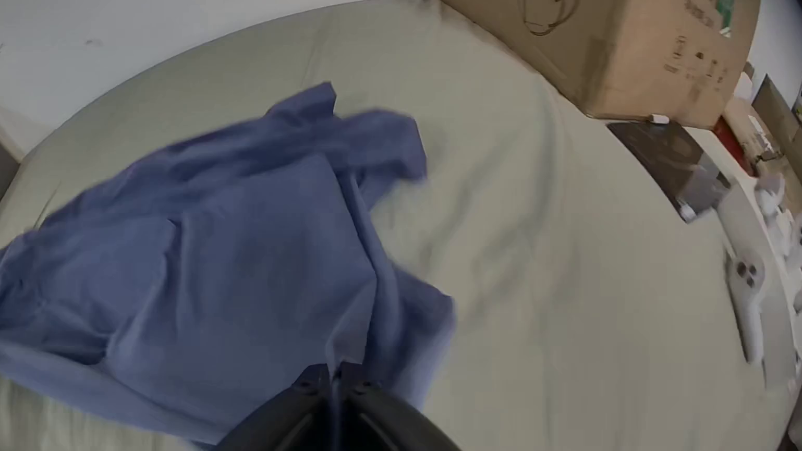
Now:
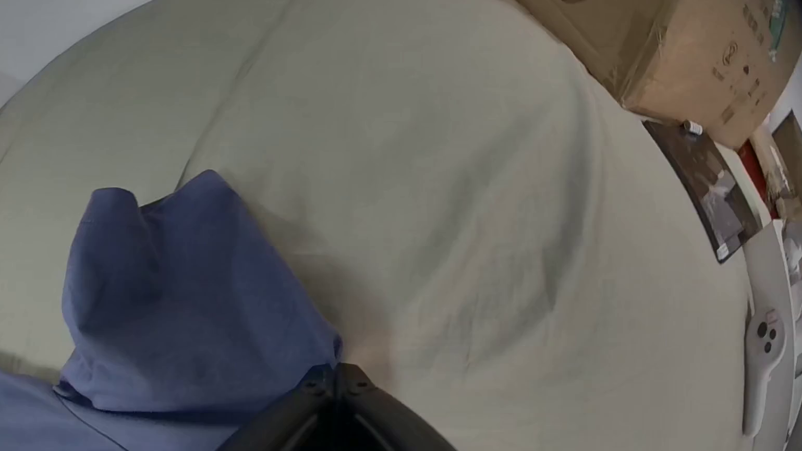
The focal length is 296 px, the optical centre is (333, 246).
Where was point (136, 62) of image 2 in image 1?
[178, 109]
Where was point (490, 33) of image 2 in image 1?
[473, 71]
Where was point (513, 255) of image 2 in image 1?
[494, 238]
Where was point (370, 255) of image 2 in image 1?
[393, 246]
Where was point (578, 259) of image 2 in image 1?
[546, 238]
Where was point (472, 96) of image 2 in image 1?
[458, 128]
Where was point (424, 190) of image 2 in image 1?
[427, 200]
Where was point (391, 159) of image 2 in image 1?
[402, 181]
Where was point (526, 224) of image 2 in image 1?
[503, 217]
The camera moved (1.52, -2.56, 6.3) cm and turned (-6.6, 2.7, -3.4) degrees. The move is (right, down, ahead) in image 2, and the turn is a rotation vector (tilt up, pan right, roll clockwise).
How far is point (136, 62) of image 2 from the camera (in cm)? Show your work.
In image 1: (178, 109)
Lens distortion: too large to triangulate
Estimated depth ≈ 27.5 cm
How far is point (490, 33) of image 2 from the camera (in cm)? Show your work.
In image 1: (473, 71)
Lens distortion: too large to triangulate
Estimated depth ≈ 22.5 cm
